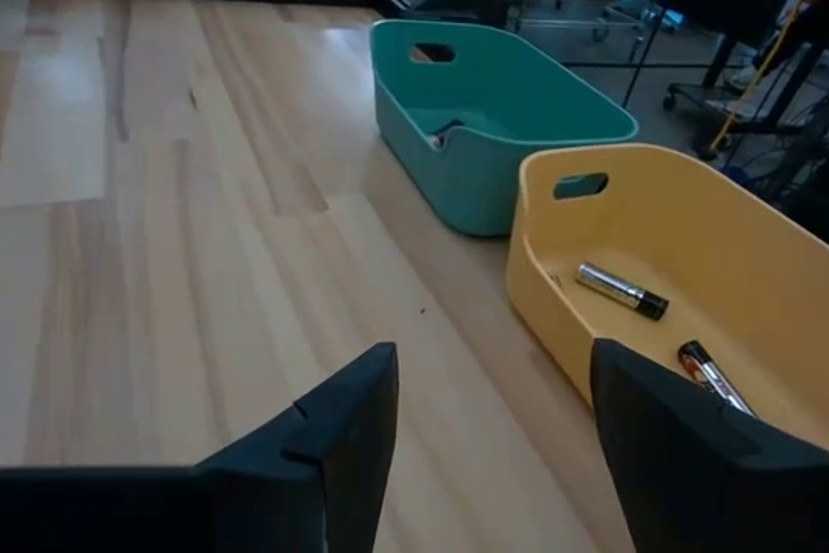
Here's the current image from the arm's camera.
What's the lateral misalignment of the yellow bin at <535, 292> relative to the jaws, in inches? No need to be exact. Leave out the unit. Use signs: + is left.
-1

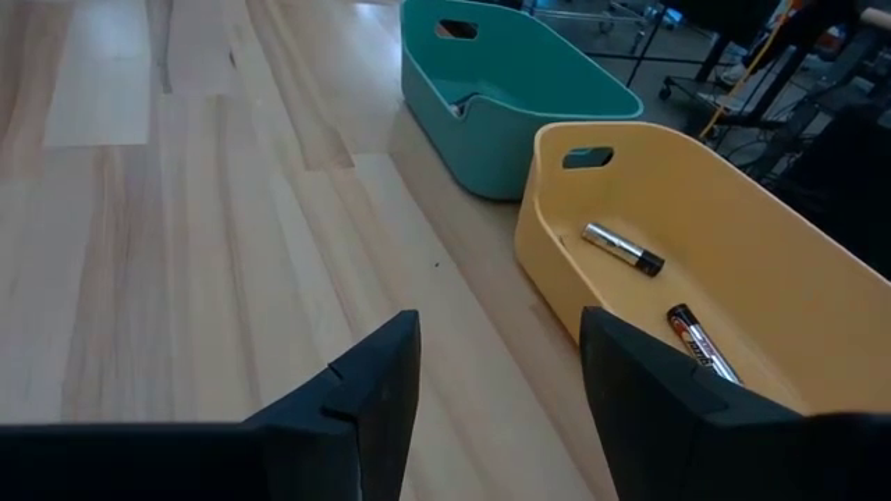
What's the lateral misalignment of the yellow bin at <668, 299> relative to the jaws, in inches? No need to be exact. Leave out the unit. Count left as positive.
-4

